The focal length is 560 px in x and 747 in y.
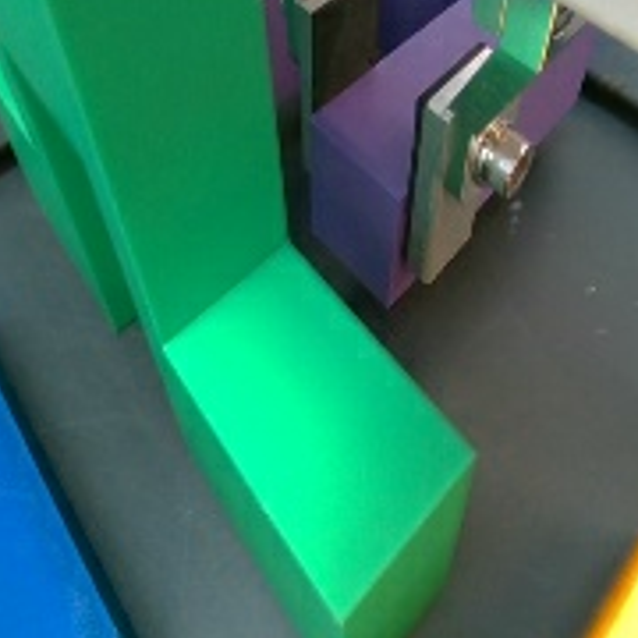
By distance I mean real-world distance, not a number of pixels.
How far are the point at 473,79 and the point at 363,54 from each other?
48 mm

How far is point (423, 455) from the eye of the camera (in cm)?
9.0

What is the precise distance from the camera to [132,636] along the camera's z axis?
0.113 metres

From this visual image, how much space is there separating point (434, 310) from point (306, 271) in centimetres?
6.3

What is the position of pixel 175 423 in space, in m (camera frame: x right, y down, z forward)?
(-0.038, 0.021, 0.149)

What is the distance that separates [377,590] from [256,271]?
0.051 metres

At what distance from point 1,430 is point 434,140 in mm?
100

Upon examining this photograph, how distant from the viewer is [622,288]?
0.532ft

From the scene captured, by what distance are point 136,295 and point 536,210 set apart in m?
0.132

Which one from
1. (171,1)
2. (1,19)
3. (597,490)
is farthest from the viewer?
(597,490)

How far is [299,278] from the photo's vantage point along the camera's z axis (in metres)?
0.110

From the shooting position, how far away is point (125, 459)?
0.144 m

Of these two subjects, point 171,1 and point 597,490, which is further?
point 597,490

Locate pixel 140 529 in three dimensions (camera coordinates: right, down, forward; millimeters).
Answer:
(-43, 38, 135)

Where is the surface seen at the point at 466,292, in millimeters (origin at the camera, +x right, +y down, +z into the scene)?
(44, -6, 165)

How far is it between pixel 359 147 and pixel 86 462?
0.092m

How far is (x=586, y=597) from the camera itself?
121 millimetres

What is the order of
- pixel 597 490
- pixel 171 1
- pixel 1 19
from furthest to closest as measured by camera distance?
pixel 597 490
pixel 1 19
pixel 171 1

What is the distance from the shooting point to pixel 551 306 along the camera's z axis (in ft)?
0.526

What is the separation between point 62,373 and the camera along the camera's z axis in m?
0.158

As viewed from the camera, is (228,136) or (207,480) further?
(207,480)

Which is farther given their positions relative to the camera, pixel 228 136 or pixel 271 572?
pixel 271 572

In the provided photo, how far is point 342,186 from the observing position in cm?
14.8
